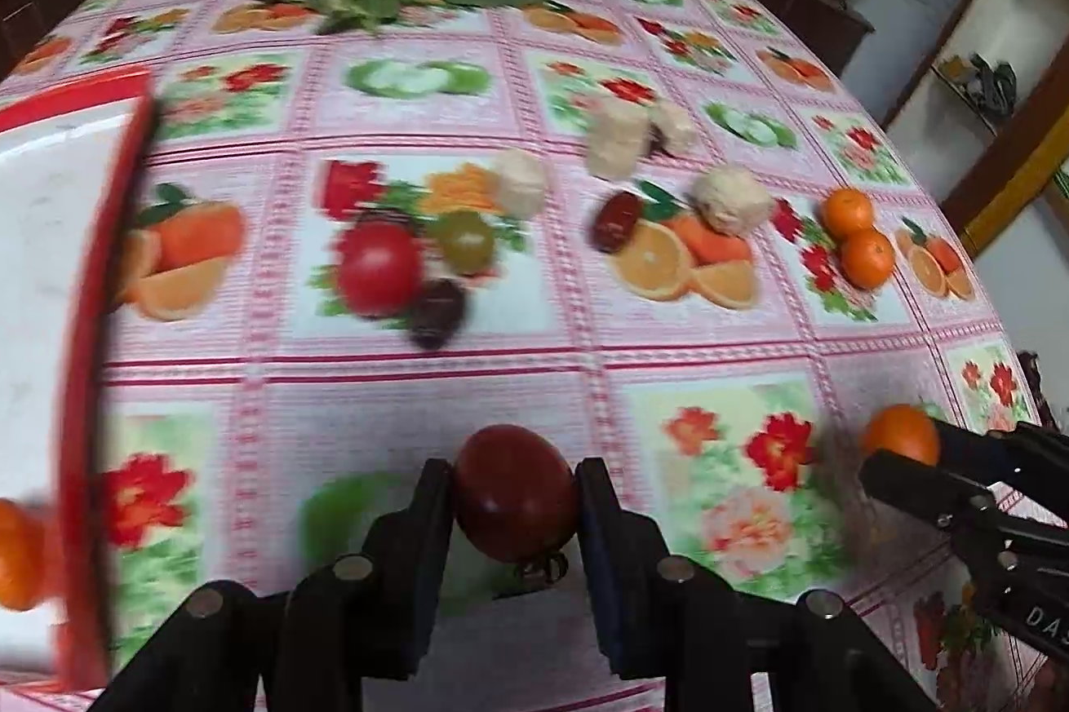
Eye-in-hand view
The green fruit is roughly 2.2cm across.
Comparing how far the dark red tomato and the green fruit are from the camera, the farther is the green fruit.
Measured from the camera, the red-rimmed white tray is 15.2cm away.
